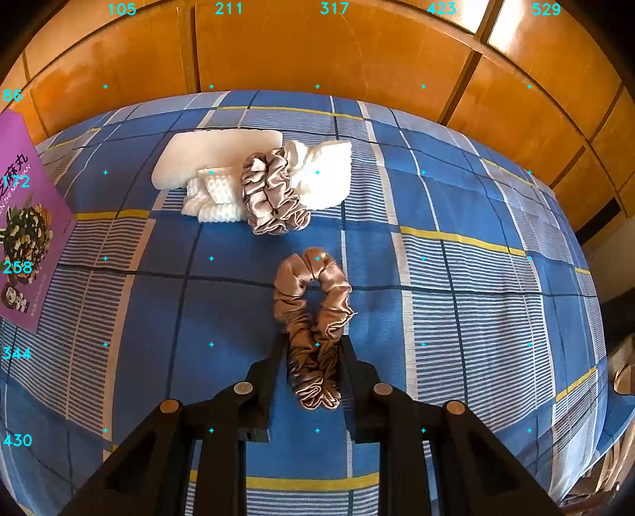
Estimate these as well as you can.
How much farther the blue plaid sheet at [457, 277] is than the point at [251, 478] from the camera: 0.070 m.
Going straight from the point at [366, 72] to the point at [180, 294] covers 0.344 m.
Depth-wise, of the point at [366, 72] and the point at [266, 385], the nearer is the point at [266, 385].
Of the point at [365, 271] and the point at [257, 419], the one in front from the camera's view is the point at [257, 419].
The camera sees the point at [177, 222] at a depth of 0.146 m.
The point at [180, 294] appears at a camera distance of 0.126 m.
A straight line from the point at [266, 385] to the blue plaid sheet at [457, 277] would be 0.150 m long.
